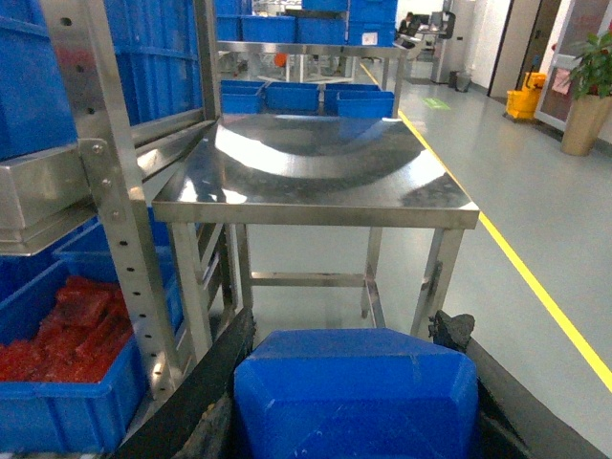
How long would a straight line from the spot at pixel (80, 45) to the spot at pixel (324, 216) be in mm? Leave out the unit.
414
Next: depth of the spot at pixel (149, 369) minus depth of the spot at pixel (80, 45). Give it in mm. Leave out the unit.
296
From the camera, how far is the spot at pixel (442, 336) in mm? Leave out the unit.
88
